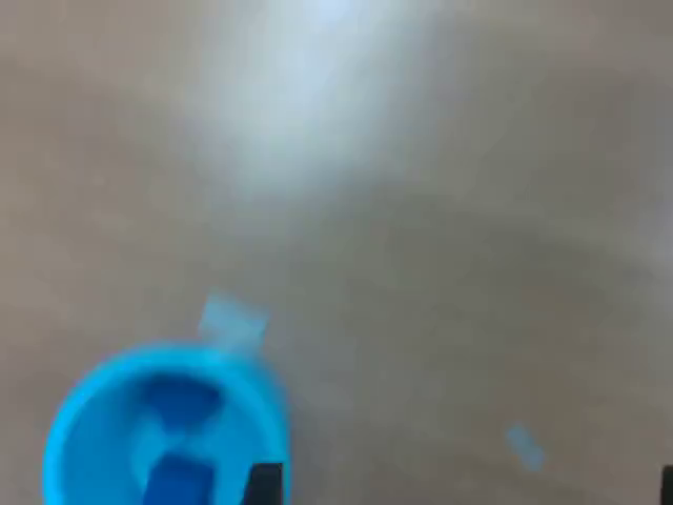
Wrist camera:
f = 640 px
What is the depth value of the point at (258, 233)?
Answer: It's roughly 32.6 cm from the lens.
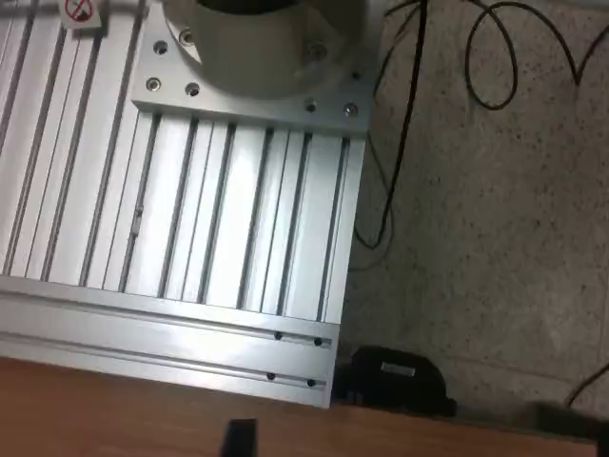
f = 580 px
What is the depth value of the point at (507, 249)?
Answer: It's roughly 121.8 cm from the lens.
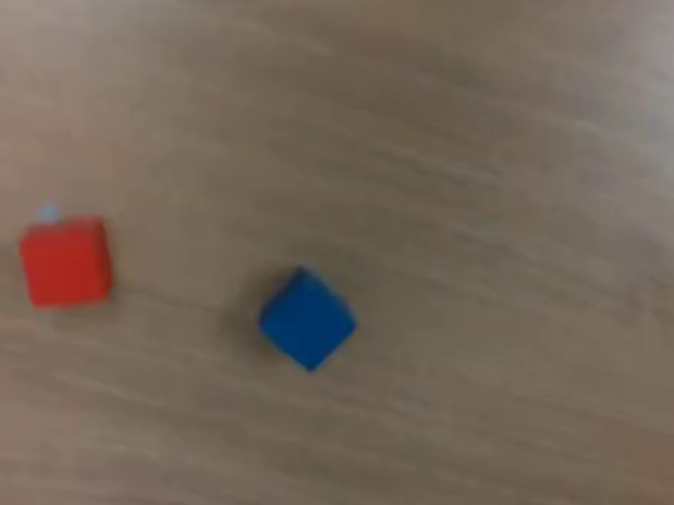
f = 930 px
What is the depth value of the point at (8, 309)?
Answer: It's roughly 34.6 cm from the lens.
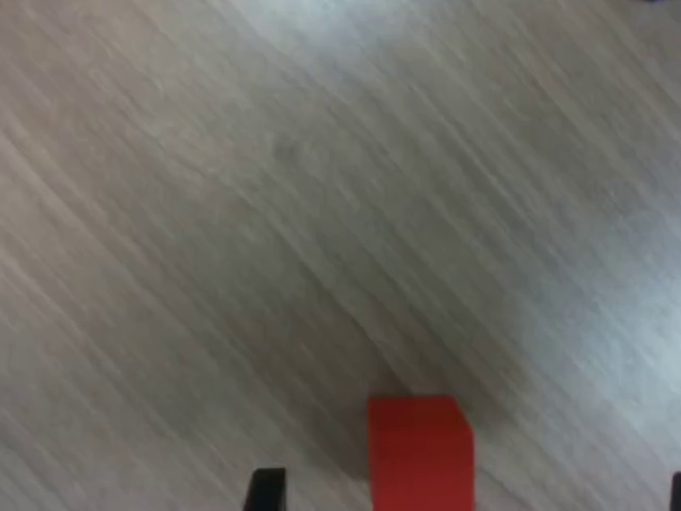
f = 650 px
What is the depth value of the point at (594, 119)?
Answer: It's roughly 18.4 cm from the lens.
